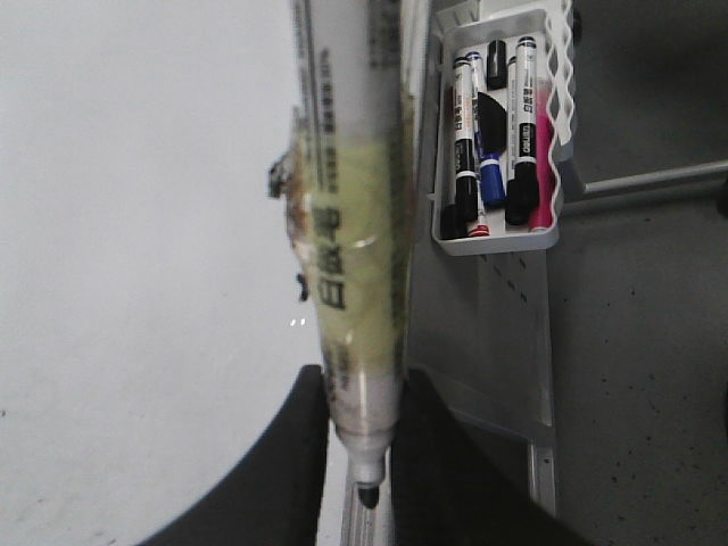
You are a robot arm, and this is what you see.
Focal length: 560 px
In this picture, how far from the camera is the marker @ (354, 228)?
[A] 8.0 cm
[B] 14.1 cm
[A] 8.0 cm

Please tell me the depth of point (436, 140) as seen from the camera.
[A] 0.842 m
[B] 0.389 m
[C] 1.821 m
[B] 0.389 m

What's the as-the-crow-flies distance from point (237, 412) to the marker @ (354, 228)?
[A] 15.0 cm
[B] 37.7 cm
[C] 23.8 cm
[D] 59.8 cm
[A] 15.0 cm

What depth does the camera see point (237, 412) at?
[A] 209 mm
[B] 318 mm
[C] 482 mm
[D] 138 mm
[A] 209 mm

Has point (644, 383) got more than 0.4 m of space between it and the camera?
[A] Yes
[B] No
[A] Yes

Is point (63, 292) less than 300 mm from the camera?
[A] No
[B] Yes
[B] Yes

